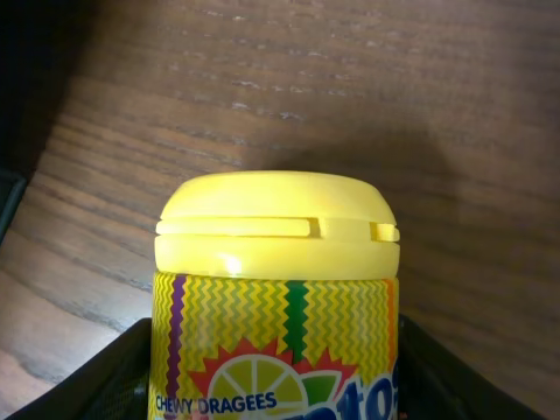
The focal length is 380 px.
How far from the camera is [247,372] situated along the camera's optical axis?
61 millimetres

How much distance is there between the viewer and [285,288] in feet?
0.21

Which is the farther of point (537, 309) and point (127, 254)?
point (127, 254)

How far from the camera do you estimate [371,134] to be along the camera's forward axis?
12.1 centimetres

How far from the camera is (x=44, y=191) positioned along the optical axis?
0.453 feet

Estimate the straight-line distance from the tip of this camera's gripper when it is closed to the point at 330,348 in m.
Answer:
0.04

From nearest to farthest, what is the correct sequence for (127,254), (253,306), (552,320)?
(253,306)
(552,320)
(127,254)

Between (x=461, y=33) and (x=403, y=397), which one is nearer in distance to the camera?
(x=403, y=397)

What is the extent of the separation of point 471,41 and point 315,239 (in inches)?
3.76

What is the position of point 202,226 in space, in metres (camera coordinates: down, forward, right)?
(0.003, 0.069, -0.014)

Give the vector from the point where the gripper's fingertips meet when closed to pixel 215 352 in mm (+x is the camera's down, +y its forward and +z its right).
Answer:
(-11, -32, -7)

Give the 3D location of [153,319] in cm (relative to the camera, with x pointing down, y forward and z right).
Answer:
(2.3, 7.8, -2.6)

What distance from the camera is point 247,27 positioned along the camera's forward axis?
5.16 inches

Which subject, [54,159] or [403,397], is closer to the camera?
[403,397]

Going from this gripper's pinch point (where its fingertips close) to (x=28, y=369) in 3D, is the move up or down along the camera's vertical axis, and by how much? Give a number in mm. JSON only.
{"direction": "down", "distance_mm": 23}

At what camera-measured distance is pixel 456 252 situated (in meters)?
0.11

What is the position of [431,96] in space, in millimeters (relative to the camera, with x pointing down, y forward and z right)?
(-36, 119, 47)

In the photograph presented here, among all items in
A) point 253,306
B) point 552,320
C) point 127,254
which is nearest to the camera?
point 253,306

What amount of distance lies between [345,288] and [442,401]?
24 millimetres

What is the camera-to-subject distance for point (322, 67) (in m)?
0.13

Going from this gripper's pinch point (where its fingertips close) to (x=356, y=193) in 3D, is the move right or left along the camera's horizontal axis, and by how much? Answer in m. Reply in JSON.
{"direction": "right", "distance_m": 0.018}

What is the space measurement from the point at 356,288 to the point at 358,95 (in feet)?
0.25

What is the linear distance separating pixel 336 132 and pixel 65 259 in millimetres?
106

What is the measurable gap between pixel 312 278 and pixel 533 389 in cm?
8.8

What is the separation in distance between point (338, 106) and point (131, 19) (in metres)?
0.09

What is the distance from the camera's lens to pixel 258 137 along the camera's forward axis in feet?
0.42

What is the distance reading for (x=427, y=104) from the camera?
0.12m
